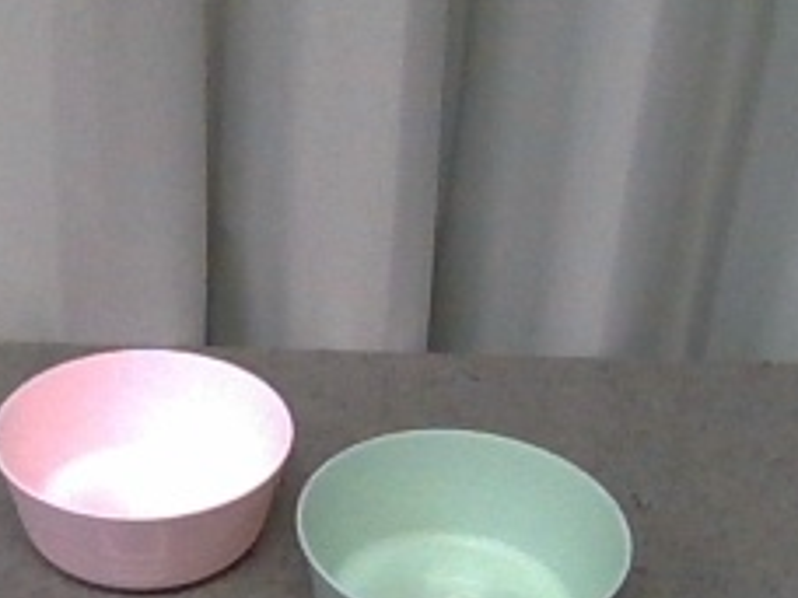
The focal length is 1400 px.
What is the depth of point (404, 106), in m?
0.644
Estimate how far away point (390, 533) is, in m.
0.552
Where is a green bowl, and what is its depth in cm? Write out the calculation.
Location: (467, 554)
Opposite edges: (313, 570), (628, 570)
Span in pixels = 628 - 313 = 315 px
Physical span: about 11.5 cm
Distance = focal length * physical span / span in pixels = 1400 * 11.5 / 315 = 51.1 cm
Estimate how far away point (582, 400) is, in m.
0.664
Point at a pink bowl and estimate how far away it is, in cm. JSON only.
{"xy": [141, 459], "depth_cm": 61.0}
